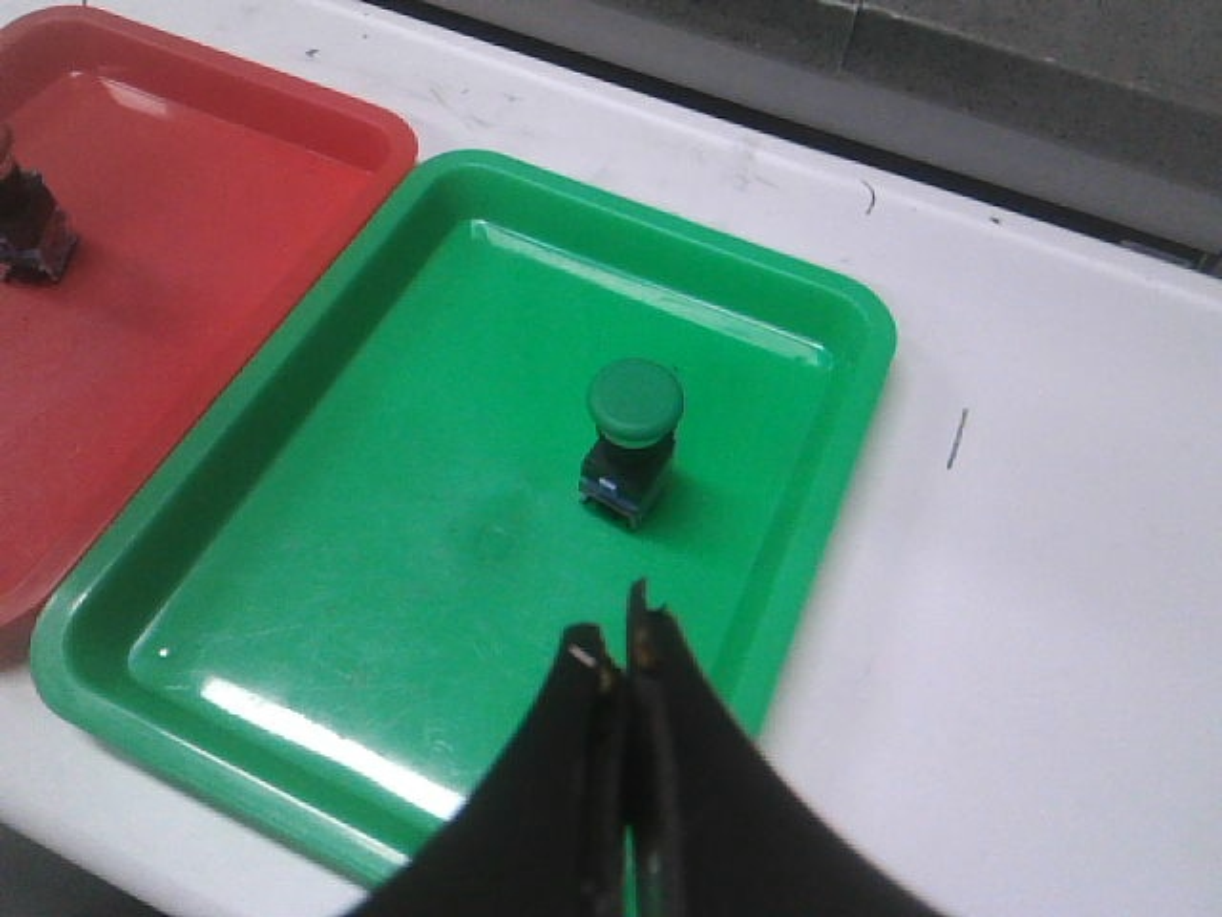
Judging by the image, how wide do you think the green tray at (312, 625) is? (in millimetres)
256mm
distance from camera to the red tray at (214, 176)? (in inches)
20.2in
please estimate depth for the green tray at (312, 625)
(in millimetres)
378mm
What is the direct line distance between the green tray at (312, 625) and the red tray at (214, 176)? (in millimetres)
272mm
